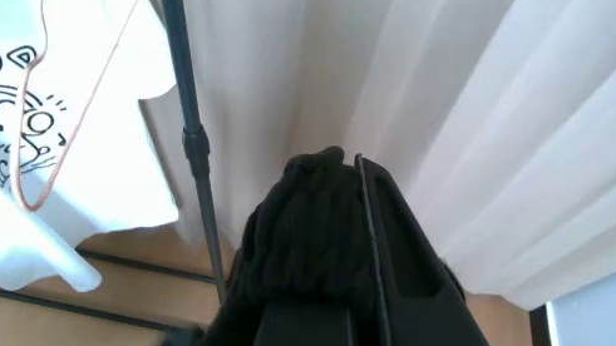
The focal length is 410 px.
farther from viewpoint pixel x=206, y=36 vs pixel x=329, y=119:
pixel x=329, y=119
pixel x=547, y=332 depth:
120.8cm
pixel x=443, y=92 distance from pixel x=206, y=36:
37.9cm
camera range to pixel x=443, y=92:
65.0cm
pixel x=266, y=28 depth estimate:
64.9cm
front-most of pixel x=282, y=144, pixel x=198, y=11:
pixel x=198, y=11
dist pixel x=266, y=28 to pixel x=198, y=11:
10.4cm
